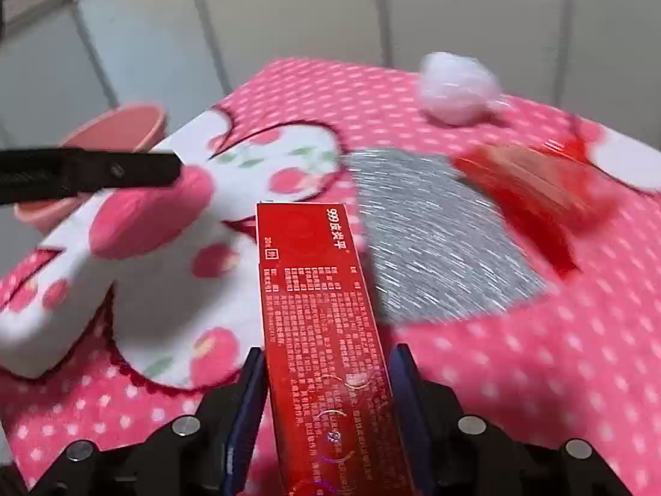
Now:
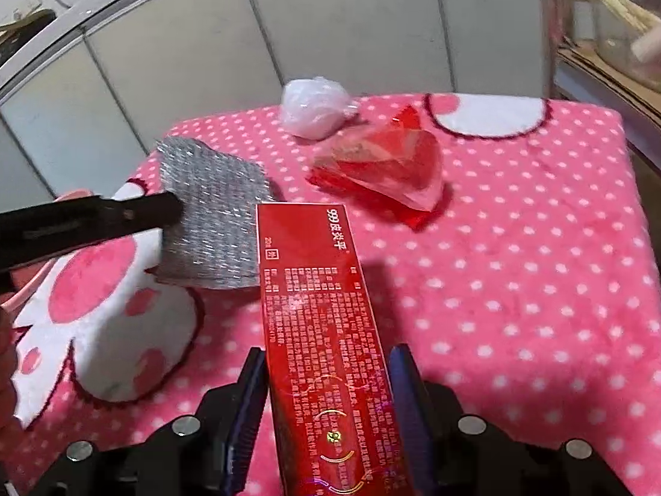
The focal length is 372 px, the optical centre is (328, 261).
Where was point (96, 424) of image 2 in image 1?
[129, 404]
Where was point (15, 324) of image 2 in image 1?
[44, 244]
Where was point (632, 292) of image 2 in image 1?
out of view
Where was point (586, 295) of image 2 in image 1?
out of view
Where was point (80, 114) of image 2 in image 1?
[163, 27]
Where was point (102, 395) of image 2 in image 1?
[143, 369]
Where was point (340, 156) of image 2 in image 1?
[514, 167]
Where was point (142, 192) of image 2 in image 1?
[228, 125]
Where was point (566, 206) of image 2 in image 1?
out of view
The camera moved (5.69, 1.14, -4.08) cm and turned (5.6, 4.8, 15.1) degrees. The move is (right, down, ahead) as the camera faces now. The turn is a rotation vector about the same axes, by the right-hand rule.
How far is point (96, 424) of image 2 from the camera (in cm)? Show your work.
In image 1: (129, 404)
Lens distortion: too large to triangulate
Estimated depth ≈ 18.5 cm
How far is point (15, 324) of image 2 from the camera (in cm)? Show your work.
In image 1: (44, 244)
Lens distortion: too large to triangulate
Estimated depth ≈ 27.2 cm
